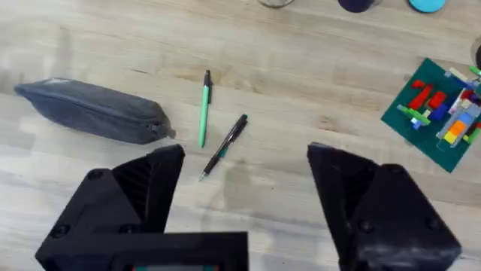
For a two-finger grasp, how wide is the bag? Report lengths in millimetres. 83 millimeters.
